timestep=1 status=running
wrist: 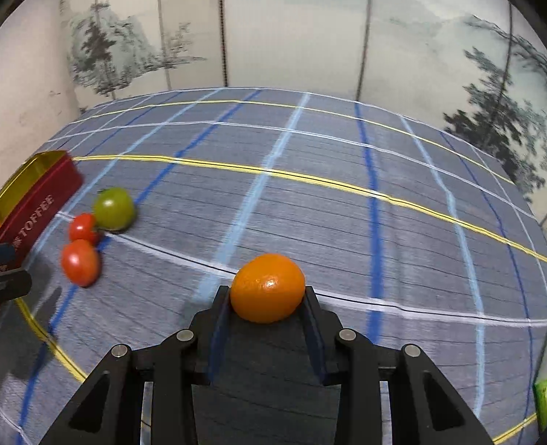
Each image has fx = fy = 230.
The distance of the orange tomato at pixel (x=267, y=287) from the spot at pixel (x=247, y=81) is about 34 inches.
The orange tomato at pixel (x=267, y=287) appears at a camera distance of 4 inches.
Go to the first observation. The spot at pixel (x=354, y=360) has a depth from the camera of 2 inches.
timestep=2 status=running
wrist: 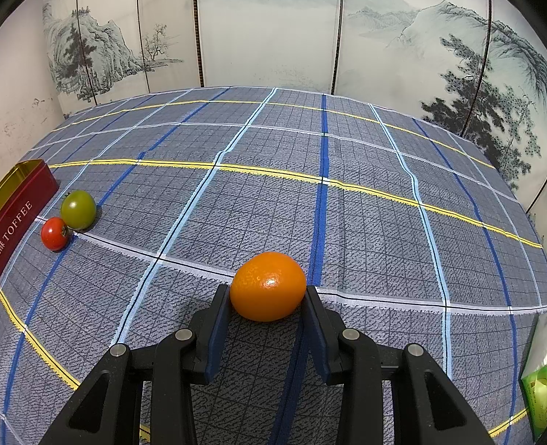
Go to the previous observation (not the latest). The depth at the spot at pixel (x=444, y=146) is 13 inches.
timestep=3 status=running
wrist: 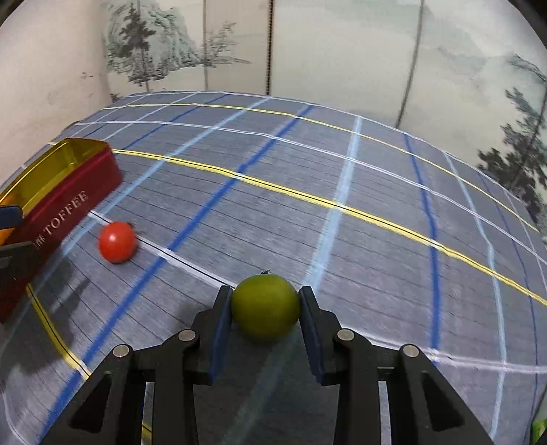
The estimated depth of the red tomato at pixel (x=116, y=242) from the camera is 5 inches.
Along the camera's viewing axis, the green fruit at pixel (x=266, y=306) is 4 inches out.
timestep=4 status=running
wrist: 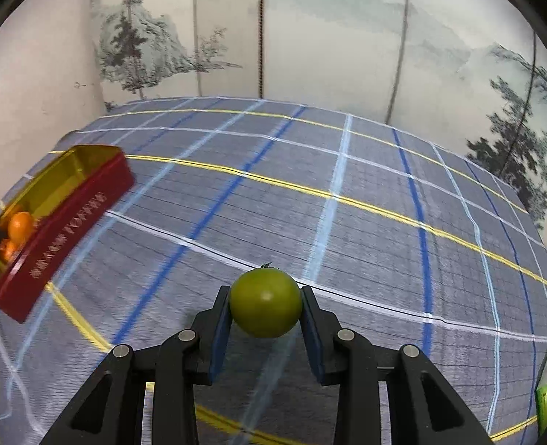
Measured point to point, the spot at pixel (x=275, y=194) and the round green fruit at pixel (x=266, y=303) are 6 inches apart.
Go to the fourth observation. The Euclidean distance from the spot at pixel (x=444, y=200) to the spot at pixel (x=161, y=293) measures 14 inches.
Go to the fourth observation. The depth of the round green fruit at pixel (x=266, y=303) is 4 inches.
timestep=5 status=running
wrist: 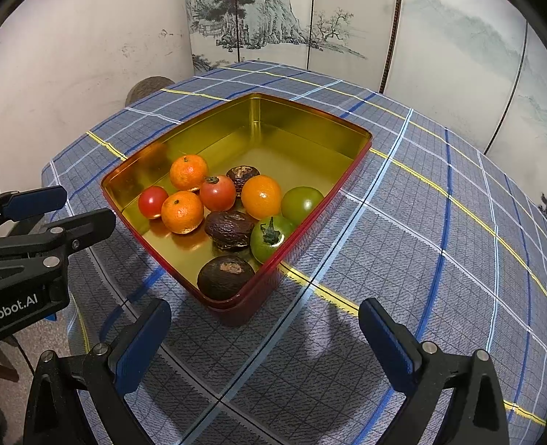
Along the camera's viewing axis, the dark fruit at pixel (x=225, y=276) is 5 inches out.
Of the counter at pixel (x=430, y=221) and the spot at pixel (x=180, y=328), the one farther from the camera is the counter at pixel (x=430, y=221).
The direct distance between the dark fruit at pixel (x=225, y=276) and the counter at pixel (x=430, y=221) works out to 9 inches.
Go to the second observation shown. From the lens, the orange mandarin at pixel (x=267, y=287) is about 4 inches away.
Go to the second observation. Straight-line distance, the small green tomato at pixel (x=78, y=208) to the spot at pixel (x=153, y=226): 3 inches.
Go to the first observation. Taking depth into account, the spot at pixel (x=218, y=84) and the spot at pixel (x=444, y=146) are 32 inches apart.
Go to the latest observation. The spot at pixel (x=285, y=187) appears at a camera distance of 9 inches.
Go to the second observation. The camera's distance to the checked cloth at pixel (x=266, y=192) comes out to 7 inches.
